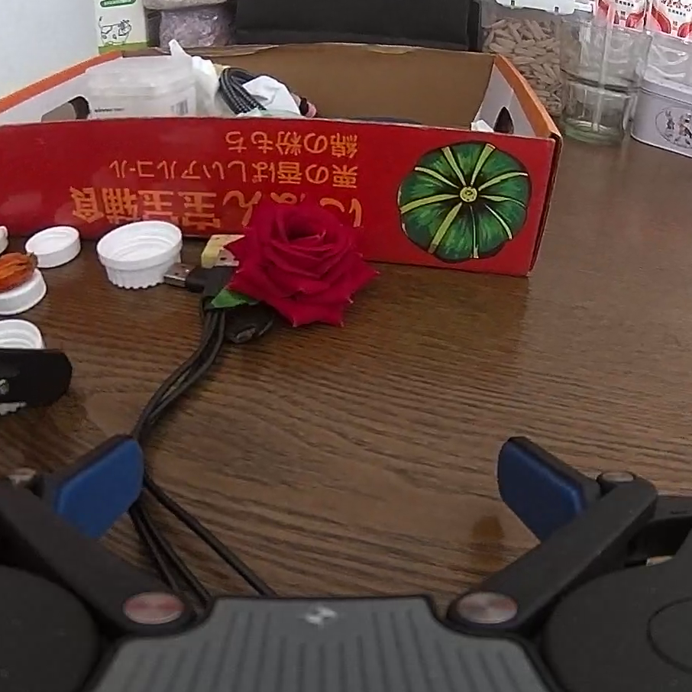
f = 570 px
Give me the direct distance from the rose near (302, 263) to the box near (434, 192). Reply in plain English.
The distance separating the rose near (302, 263) and the box near (434, 192) is roughly 7.1 centimeters.
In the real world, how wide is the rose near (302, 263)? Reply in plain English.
The width across the rose near (302, 263) works out to 5.1 centimeters.
